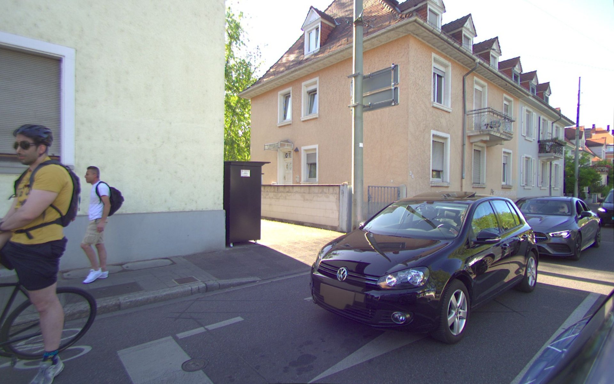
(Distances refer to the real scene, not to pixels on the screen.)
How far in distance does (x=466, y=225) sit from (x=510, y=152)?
64.4 feet

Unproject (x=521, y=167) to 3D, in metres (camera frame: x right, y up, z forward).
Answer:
(14.07, 1.26, 20.46)

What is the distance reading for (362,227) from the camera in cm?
462

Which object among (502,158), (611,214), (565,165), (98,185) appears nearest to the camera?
(98,185)

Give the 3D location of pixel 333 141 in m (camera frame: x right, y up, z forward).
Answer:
(1.44, 2.15, 15.19)

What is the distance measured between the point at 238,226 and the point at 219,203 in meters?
0.72

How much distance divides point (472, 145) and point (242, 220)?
43.1 ft

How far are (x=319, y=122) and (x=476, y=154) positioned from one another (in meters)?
8.45

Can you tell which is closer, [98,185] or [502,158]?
[98,185]

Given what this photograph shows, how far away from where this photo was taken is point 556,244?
23.0 ft

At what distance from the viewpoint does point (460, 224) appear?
3.98 meters

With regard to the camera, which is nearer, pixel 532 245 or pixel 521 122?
pixel 532 245

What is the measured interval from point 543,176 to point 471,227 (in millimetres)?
24885

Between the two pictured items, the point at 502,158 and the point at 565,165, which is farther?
the point at 565,165

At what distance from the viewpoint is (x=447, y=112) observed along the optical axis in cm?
1401

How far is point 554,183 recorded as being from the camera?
25655 millimetres

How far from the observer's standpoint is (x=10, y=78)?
503 centimetres

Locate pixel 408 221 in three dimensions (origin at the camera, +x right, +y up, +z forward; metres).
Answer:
(1.78, -0.53, 5.36)

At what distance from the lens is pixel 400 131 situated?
1238cm

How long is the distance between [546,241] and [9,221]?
8.99 m

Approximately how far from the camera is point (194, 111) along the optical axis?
22.2ft

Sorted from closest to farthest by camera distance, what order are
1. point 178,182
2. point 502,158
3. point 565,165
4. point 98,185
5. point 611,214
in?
point 98,185, point 178,182, point 611,214, point 502,158, point 565,165

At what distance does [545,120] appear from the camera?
24.8m
